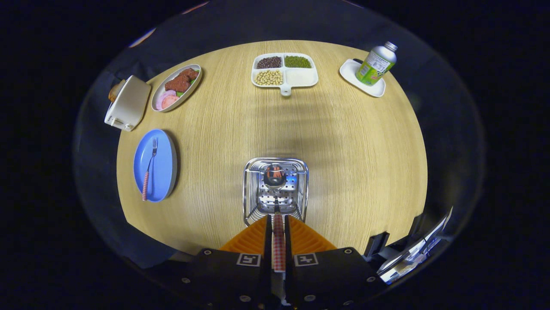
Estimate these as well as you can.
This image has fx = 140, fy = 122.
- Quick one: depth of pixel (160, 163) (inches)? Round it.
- 10 in from the camera.
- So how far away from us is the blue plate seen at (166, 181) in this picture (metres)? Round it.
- The depth is 0.26 m.
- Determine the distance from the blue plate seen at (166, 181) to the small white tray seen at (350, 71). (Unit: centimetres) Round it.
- The distance is about 58 cm.
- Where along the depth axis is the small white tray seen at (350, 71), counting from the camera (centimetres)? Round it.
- It's 27 cm away.
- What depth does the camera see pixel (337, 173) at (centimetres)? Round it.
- I'd say 25 cm.
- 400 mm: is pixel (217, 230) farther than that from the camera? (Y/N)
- N
